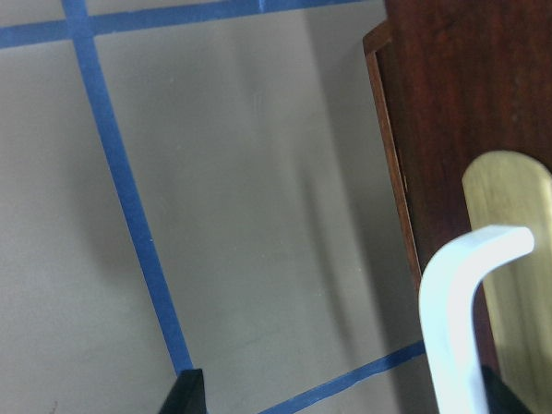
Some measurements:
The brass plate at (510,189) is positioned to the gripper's right.
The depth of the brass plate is 133 mm.
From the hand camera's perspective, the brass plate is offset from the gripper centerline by 71 mm up.
